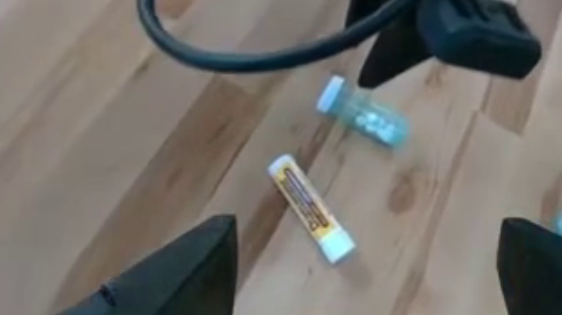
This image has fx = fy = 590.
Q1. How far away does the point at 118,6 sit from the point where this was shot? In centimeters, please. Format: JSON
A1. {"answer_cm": 41.2}

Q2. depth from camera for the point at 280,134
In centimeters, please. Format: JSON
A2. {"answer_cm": 39.9}

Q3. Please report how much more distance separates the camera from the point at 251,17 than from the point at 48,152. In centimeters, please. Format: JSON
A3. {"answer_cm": 7.6}

